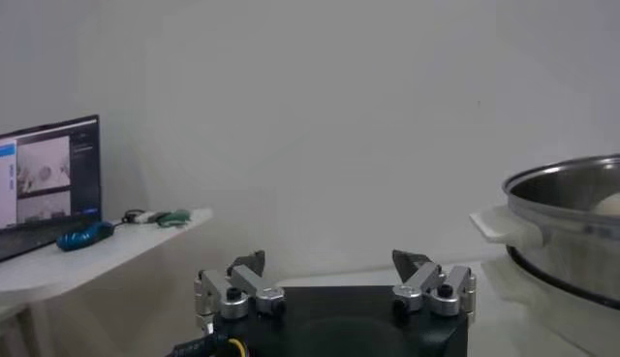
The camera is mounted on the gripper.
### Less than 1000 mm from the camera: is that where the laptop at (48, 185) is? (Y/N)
Y.

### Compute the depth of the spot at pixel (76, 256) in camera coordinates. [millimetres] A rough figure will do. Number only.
439

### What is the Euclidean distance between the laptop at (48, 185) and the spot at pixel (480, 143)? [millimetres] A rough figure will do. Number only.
943

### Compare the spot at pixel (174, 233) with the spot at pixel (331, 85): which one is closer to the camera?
spot at pixel (174, 233)

